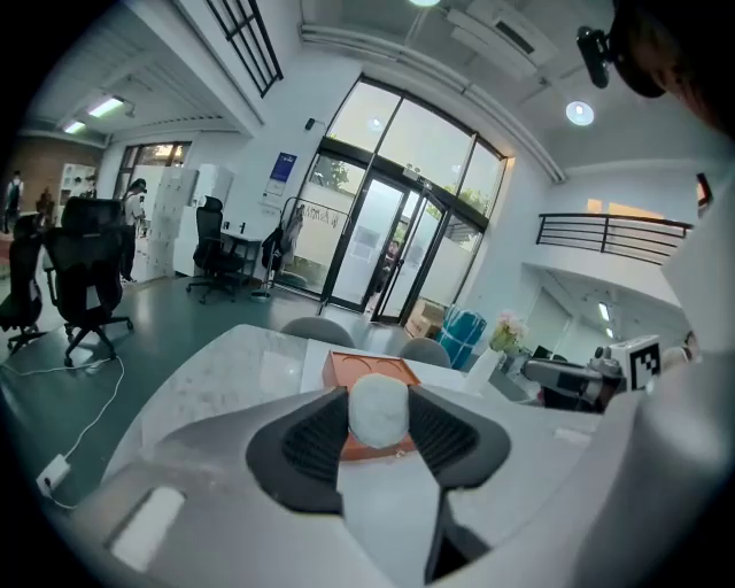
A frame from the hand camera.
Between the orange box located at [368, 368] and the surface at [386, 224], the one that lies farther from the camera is the surface at [386, 224].
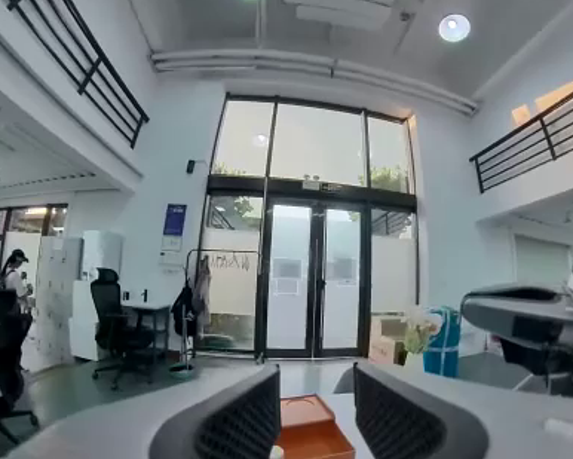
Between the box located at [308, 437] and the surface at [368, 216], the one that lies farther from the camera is the surface at [368, 216].
